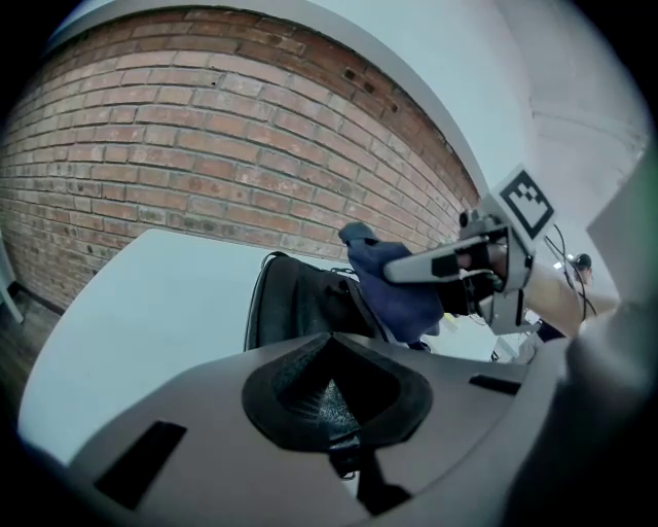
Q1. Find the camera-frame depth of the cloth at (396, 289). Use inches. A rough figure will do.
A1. About 6 inches

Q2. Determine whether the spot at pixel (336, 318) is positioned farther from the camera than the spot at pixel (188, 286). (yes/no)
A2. No

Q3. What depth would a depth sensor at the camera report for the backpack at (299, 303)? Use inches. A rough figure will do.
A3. About 7 inches

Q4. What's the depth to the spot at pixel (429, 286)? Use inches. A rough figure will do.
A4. About 6 inches

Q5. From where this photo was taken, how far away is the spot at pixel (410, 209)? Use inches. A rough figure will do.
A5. About 25 inches

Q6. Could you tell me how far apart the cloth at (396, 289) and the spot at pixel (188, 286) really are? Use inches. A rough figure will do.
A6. About 15 inches

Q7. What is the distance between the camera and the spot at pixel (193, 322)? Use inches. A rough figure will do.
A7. About 8 inches

